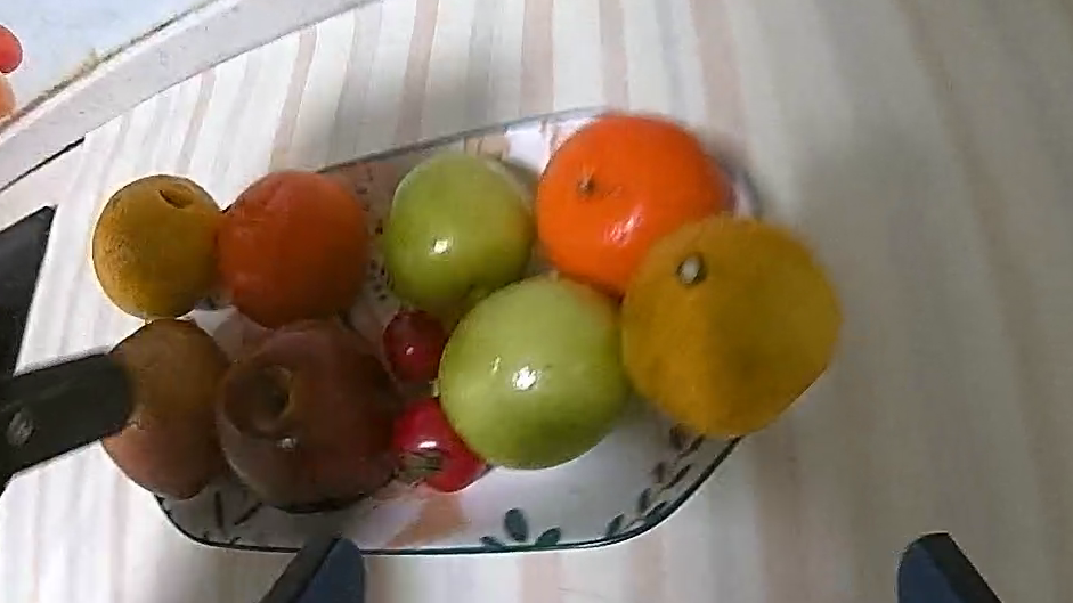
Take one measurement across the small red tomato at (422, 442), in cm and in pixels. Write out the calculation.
True size: about 3.2 cm
Opposite edges: (400, 414), (458, 490)
Size in pixels = sqrt((458 - 400)^2 + (490 - 414)^2) = 96 px
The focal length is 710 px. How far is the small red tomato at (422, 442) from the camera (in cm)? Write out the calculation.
Depth = focal length * true size / size in pixels = 710 * 3.2 / 96 = 23.7 cm
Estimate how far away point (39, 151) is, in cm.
39.3
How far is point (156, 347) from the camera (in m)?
0.220
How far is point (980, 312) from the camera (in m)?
0.229
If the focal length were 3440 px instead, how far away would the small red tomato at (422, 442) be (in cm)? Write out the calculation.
Depth = focal length * true size / size in pixels = 3440 * 3.2 / 96 = 114.7 cm
